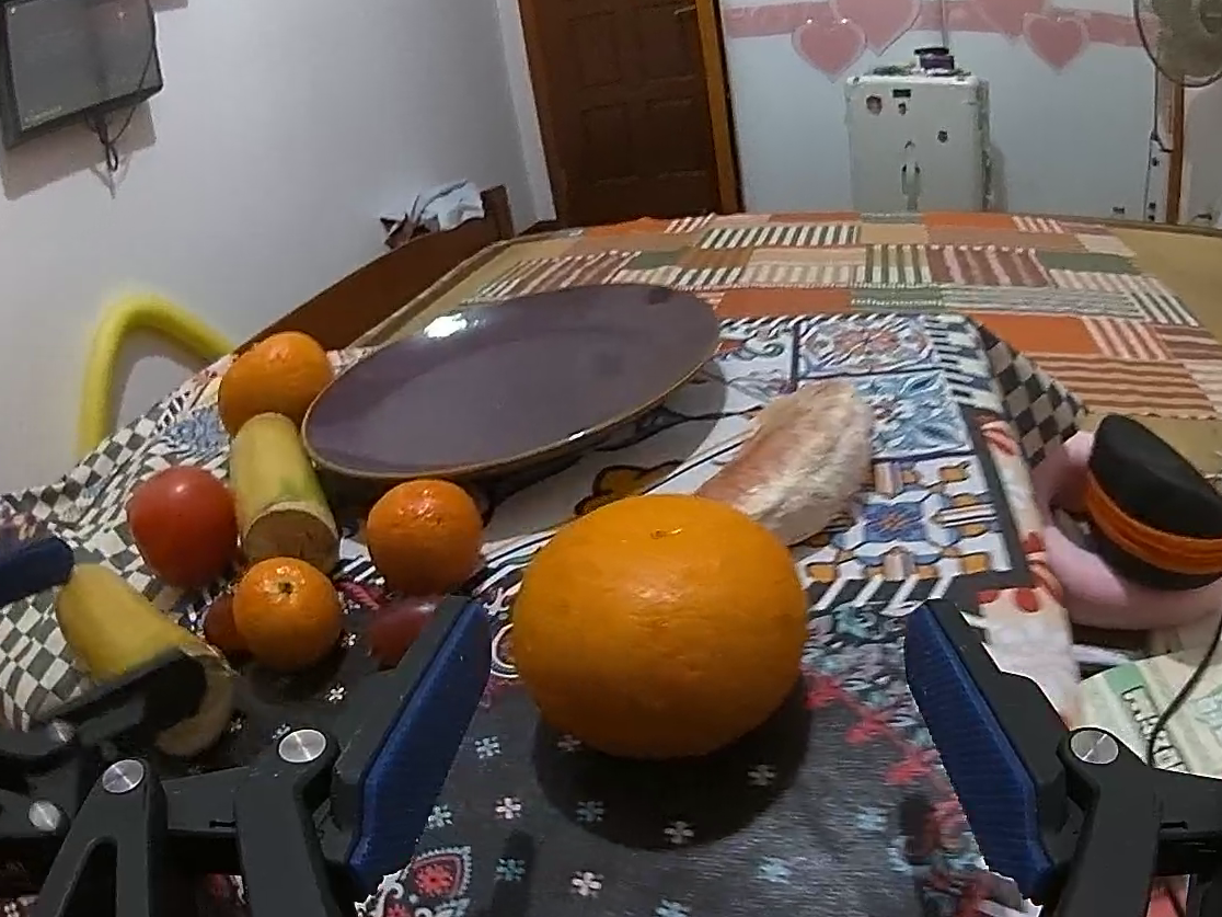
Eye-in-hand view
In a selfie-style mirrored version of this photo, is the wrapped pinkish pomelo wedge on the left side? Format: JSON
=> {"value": "yes"}
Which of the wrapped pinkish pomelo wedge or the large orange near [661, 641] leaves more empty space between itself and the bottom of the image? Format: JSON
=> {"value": "the wrapped pinkish pomelo wedge"}
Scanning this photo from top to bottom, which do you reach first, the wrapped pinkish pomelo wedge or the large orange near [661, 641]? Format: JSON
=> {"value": "the wrapped pinkish pomelo wedge"}
